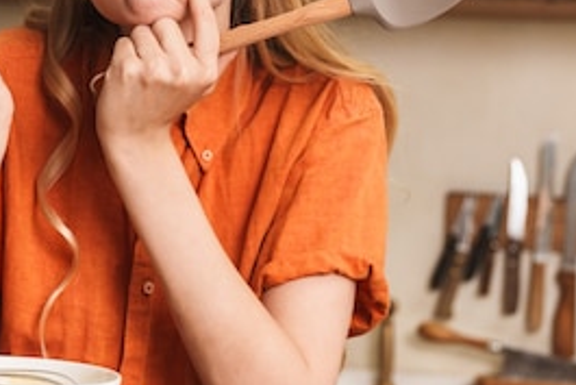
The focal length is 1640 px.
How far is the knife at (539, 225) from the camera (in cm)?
257.8
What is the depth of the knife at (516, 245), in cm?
258.0
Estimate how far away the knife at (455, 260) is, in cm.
259.8
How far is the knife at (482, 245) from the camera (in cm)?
260.0
